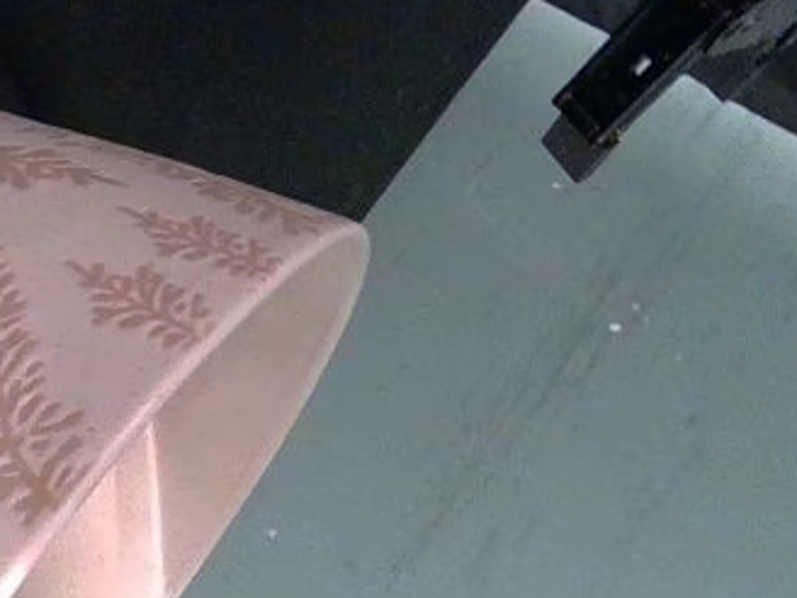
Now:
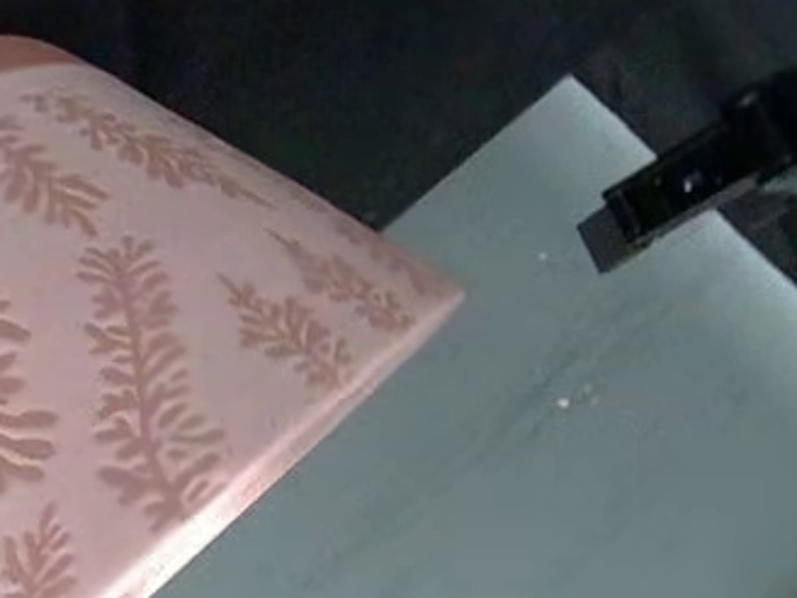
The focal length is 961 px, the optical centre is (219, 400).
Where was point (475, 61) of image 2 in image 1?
[409, 7]
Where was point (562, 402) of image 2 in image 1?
[614, 327]
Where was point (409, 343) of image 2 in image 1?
[277, 284]
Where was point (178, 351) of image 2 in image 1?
[30, 344]
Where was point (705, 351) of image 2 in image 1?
[749, 240]
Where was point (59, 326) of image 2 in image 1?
out of view
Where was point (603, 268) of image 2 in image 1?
[578, 176]
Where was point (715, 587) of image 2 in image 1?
out of view
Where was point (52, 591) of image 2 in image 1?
out of view
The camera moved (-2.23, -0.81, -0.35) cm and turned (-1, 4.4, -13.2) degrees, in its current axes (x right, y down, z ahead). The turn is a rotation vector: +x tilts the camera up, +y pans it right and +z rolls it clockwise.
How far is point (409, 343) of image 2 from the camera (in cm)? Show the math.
Same point in image 1: (277, 284)
Lens distortion: small
Corrected for the turn = (277, 284) rotated by (1, -4.4, 13.2) degrees = (231, 275)
Parallax in x = 231 - 409 = -178 px
Pixels from centre = 231 - 219 = 12 px
Depth = (focal length · move right - pixels from centre · move ahead) / parallax = (961 · (-2.23) - 12 · (-0.35)) / (-178) = (-2143.03 - (-4.2)) / (-178) = -2138.83 / (-178) = 12.0 cm
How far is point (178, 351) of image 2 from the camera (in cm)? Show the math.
Same point in image 1: (30, 344)
Lens distortion: small
Corrected for the turn = (30, 344) rotated by (1, -4.4, 13.2) degrees = (-27, 275)
Parallax in x = -27 - 178 = -205 px
Pixels from centre = -27 - 219 = -246 px
Depth = (focal length · move right - pixels from centre · move ahead) / parallax = (961 · (-2.23) - (-246) · (-0.35)) / (-205) = (-2143.03 - 86.1) / (-205) = -2229.13 / (-205) = 10.9 cm
